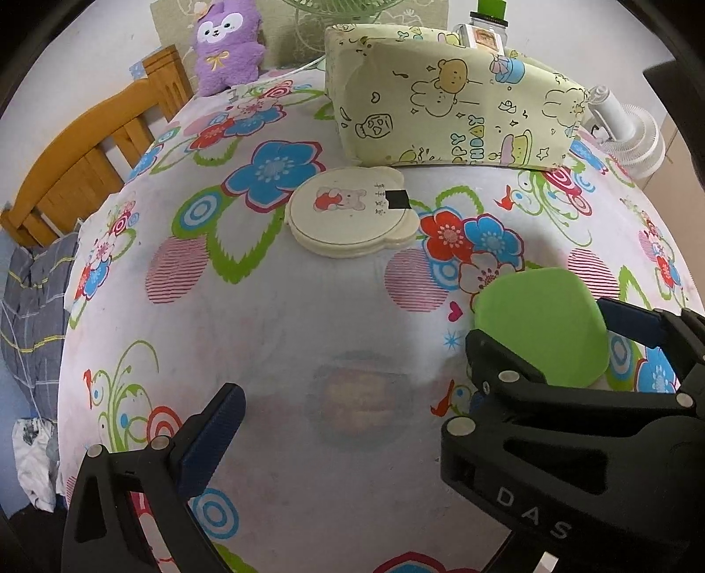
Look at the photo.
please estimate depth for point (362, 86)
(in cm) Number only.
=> 11.3
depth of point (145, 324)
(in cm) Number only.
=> 13.4
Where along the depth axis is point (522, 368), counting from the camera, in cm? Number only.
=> 7.5
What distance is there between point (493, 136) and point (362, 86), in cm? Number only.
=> 10.0
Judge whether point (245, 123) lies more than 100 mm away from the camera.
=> yes
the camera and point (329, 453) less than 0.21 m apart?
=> yes
